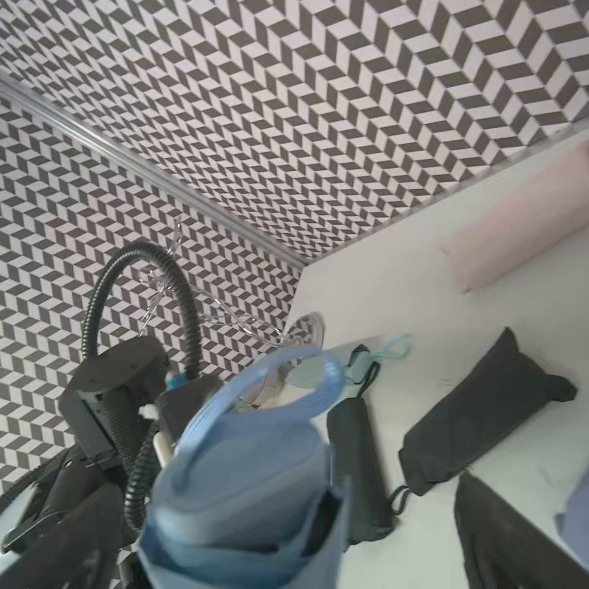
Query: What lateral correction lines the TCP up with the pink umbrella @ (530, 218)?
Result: 0.296 m right.
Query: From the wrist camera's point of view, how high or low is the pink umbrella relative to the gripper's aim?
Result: 0.002 m up.
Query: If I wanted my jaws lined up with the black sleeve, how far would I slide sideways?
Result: 0.212 m right.
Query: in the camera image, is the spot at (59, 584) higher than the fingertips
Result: No.
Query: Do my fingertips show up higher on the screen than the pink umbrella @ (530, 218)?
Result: No.
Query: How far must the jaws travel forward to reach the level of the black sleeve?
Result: 0.177 m.
